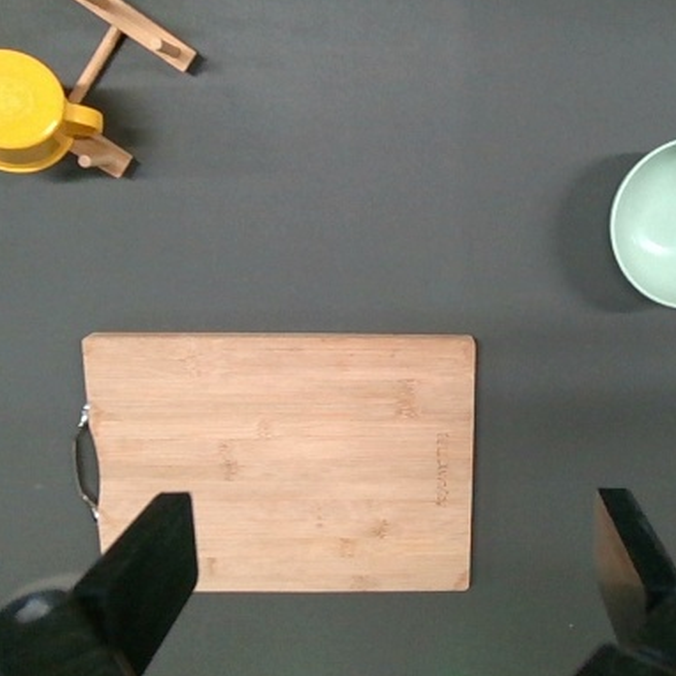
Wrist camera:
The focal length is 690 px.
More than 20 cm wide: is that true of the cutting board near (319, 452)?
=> yes
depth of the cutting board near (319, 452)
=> 59.8 cm
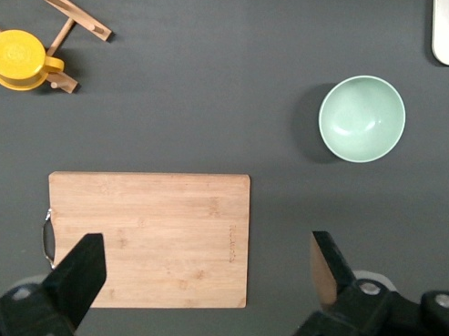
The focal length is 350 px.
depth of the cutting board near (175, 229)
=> 59.6 cm
